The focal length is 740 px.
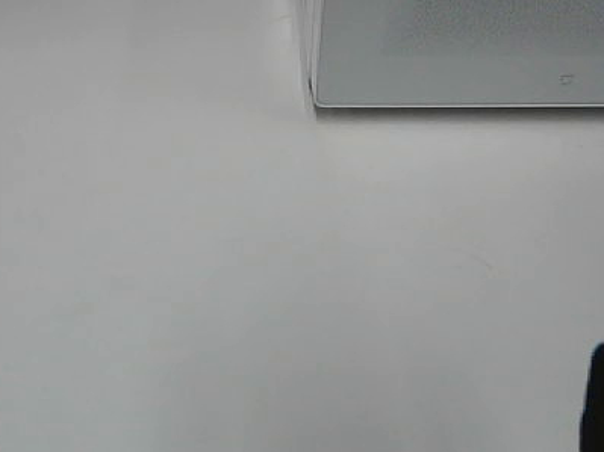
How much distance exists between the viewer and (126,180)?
50.1cm

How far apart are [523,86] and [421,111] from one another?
0.07 m

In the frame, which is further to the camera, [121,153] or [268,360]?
[121,153]

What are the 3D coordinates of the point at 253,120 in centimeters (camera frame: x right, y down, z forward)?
(-3.5, -7.7, 54.2)

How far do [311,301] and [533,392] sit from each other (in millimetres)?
132

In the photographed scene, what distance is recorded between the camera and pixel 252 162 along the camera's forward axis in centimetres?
51.6

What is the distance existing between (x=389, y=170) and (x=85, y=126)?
22.0cm

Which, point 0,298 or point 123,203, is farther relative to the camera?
point 123,203

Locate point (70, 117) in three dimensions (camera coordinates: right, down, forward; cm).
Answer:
(-16.8, -7.9, 54.0)

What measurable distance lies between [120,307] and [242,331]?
0.242ft

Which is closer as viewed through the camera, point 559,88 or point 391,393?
point 391,393

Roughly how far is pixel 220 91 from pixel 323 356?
0.779 feet

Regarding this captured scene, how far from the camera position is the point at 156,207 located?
19.15 inches

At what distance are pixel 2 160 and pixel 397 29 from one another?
281 mm

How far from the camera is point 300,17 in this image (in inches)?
24.33

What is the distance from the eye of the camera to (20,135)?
52.7 centimetres

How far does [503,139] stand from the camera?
0.53 metres

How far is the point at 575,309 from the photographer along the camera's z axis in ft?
1.45

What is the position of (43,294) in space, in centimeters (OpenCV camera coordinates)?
(-15.3, 4.0, 44.1)

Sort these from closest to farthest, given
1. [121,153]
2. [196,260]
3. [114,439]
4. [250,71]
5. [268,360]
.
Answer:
[114,439]
[268,360]
[196,260]
[121,153]
[250,71]

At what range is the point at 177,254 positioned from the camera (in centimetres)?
46.3

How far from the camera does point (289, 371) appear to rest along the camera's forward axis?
0.41 meters

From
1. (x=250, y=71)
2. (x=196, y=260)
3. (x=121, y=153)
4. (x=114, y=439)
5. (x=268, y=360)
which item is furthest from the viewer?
(x=250, y=71)
